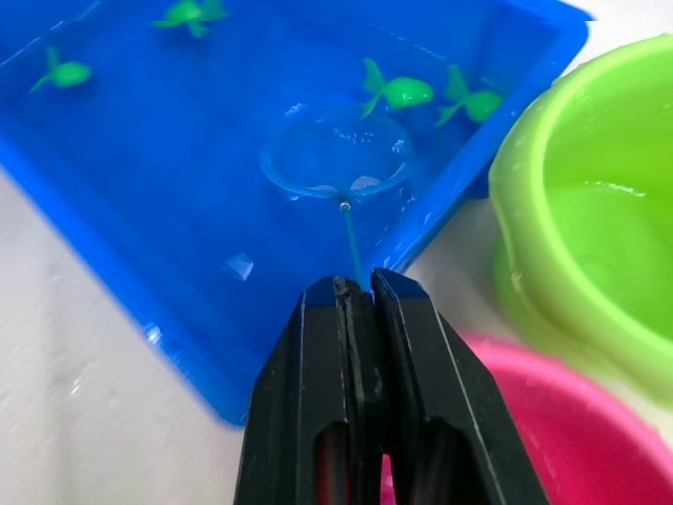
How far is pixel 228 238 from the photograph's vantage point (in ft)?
0.666

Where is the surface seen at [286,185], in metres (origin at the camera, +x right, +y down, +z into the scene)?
(-0.024, -0.032, 0.205)

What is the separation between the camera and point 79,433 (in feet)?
0.664

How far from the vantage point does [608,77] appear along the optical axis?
5.03 inches

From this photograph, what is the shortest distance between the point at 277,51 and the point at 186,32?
6.2 cm

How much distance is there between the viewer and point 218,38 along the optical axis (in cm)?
25.3

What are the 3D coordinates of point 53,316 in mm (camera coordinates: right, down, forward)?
(-155, 37, 224)

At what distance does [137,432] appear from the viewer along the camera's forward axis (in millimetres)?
198

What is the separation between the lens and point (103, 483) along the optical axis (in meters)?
0.192

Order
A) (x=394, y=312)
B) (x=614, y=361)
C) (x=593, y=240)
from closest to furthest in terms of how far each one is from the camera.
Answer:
(x=394, y=312) → (x=614, y=361) → (x=593, y=240)

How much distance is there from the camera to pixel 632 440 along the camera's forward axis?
116 mm

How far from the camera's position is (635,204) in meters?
0.190

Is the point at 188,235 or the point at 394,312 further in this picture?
the point at 188,235

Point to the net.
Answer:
(334, 157)

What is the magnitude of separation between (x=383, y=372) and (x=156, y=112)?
0.228m

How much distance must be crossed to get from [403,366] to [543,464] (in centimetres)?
10.9

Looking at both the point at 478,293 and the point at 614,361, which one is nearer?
the point at 614,361

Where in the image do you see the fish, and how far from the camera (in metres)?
(399, 94), 0.214 metres

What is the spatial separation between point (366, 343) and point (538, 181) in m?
0.077
